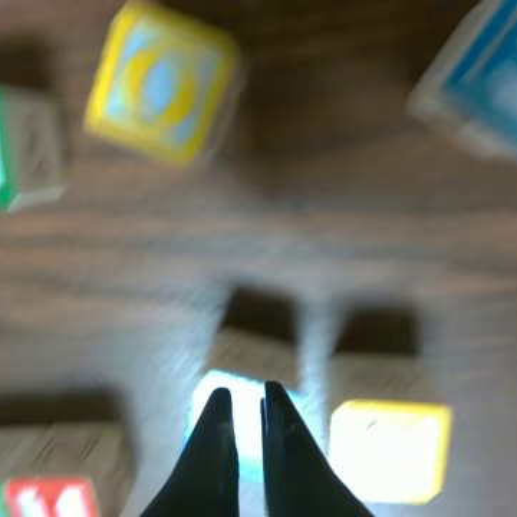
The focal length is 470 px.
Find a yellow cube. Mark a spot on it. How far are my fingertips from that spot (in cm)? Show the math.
Where the fingertips would meet: at (234, 427), depth ≈ 9.5 cm
Yellow cube: at (388, 435), depth ≈ 13.0 cm
Forward = object depth - fingertip depth = 13.0 - 9.5 = 3.5 cm
Right of the fingertips ≈ 4.3 cm
Down from the fingertips ≈ 1.5 cm
Distance = √(forward² + right² + down²) = √(3.5² + 4.3² + 1.5²) = 5.7 cm
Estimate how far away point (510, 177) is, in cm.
13.7
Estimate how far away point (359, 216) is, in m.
0.145
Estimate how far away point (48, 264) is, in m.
0.162
